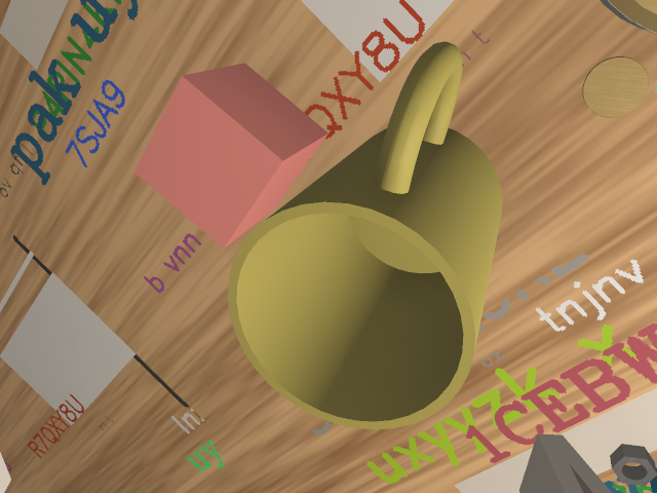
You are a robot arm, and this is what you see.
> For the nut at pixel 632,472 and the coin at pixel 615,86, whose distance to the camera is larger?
The nut
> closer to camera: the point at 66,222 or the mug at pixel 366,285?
The mug at pixel 366,285
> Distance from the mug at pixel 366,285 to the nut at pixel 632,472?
15.6cm
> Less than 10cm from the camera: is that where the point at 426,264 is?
No
